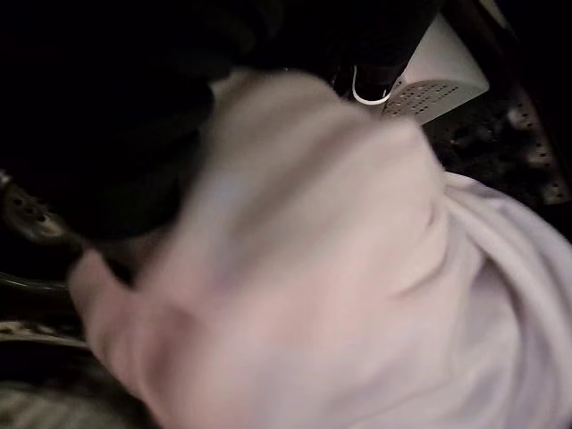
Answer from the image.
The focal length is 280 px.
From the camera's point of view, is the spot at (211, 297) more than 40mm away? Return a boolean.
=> True
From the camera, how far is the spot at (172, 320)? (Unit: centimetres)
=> Roughly 7.6cm.
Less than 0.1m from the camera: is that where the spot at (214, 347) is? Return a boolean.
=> True
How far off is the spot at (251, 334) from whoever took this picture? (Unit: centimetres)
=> I'd say 7.1cm.
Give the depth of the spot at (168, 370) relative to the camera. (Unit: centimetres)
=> Maybe 7.8cm.
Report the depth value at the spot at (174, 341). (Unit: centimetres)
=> Its depth is about 7.6cm.
